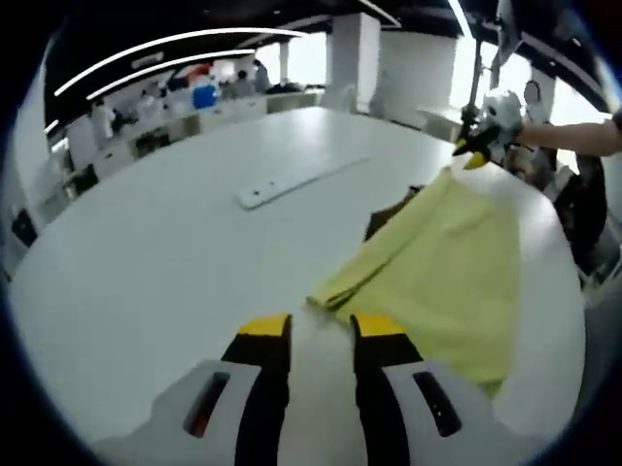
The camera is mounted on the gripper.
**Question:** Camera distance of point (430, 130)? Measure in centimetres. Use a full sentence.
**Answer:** From the lens, point (430, 130) is about 175.9 centimetres away.

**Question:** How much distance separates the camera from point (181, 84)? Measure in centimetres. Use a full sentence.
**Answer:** Point (181, 84) appears at a camera distance of 335.0 centimetres.

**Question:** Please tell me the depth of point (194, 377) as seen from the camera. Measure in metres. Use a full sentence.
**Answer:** Point (194, 377) has a depth from the camera of 0.050 metres.

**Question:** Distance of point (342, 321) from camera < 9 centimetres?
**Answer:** no

